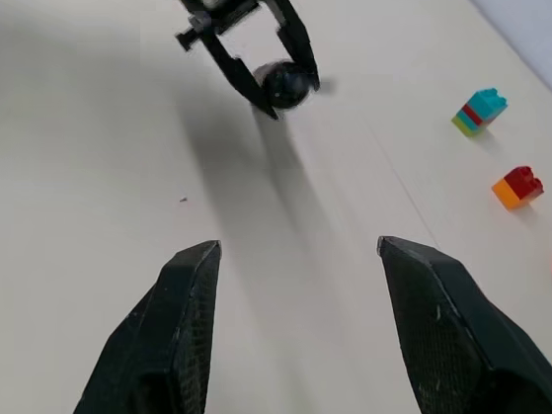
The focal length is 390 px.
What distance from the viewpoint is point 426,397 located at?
0.074 meters

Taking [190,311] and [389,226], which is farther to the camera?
[389,226]

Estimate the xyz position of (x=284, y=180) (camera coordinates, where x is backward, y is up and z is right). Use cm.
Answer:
(-34.7, 2.3, 0.8)

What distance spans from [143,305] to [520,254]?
1.394ft

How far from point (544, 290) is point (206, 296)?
0.408 m

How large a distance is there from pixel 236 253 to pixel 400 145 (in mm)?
238

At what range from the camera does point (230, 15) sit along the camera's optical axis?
0.267 metres

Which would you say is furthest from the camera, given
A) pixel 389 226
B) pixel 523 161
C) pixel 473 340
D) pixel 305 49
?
pixel 523 161

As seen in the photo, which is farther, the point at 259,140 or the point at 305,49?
the point at 259,140

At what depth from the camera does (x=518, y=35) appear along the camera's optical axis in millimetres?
643

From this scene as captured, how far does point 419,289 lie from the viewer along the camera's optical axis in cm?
7.8

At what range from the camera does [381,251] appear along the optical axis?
0.103 meters

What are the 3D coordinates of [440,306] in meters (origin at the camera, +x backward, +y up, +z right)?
(-0.069, -0.018, 0.029)

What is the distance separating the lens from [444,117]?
486mm

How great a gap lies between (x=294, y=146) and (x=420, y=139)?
163mm

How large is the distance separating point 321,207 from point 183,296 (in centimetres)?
28.1

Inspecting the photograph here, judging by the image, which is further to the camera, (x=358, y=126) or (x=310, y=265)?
(x=358, y=126)

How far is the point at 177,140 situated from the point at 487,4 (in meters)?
0.625

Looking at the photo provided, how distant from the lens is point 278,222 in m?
0.320

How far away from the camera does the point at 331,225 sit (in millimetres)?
337

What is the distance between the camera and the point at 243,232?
0.995ft

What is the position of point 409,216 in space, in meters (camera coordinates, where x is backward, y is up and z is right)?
(-0.375, -0.010, 0.127)

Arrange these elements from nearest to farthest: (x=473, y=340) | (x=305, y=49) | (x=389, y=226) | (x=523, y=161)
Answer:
1. (x=473, y=340)
2. (x=305, y=49)
3. (x=389, y=226)
4. (x=523, y=161)
